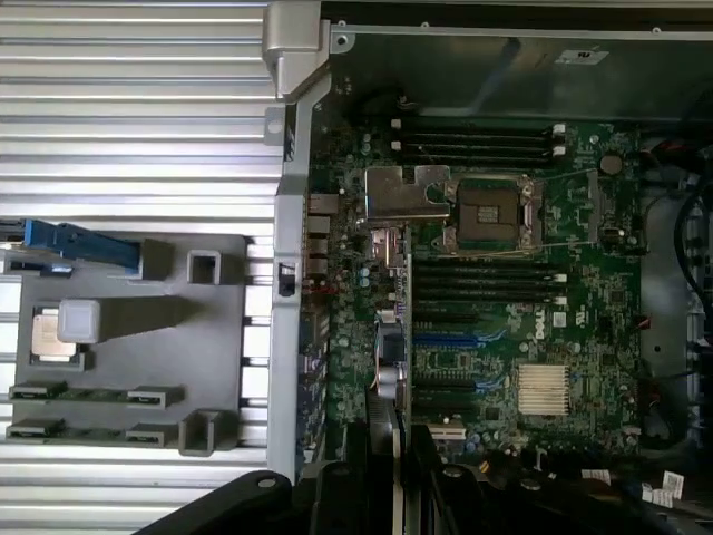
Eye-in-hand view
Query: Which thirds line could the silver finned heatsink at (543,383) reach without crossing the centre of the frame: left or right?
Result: Right.
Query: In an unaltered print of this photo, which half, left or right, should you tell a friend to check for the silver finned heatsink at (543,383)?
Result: Right.
